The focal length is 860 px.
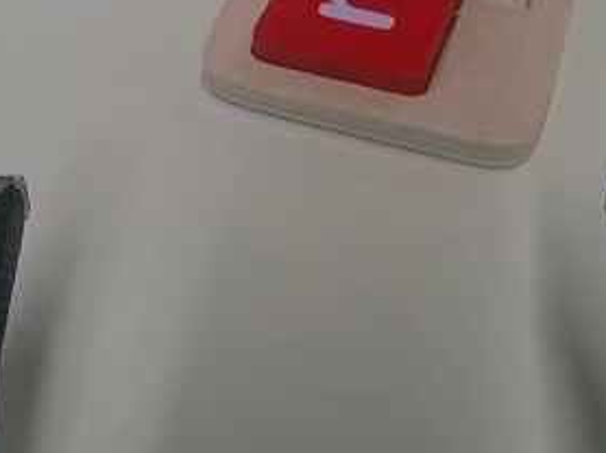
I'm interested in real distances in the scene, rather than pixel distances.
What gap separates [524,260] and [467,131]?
0.075 ft

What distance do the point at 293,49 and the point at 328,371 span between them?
55mm

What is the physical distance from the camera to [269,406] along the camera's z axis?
0.123 meters

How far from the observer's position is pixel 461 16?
0.154m

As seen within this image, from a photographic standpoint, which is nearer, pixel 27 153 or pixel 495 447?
pixel 495 447

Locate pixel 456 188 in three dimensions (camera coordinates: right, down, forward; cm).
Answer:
(2.5, -0.6, 14.2)

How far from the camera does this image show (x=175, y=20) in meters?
0.166

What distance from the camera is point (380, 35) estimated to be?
14.5 centimetres

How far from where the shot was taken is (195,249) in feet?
0.450

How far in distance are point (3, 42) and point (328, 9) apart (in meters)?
0.065

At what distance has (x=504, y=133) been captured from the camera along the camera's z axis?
0.143 m

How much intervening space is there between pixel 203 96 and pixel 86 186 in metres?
0.027

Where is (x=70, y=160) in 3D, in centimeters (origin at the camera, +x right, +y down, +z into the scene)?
(-4.0, -1.2, 14.7)

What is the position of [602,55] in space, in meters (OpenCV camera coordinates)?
(0.055, -0.032, 0.159)

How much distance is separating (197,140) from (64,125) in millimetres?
25

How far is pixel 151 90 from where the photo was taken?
6.15 inches

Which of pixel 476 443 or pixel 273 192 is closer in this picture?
pixel 476 443

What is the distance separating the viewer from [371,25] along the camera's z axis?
146 mm

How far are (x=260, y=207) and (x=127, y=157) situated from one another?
0.084 feet

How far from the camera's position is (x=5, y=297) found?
97mm
